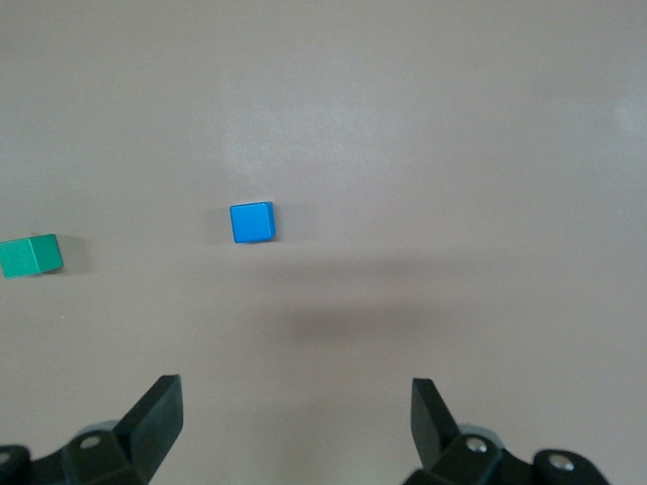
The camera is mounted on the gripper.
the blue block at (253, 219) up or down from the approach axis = up
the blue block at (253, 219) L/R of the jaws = left
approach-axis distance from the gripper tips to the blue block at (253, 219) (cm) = 36.0
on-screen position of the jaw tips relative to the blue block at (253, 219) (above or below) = below
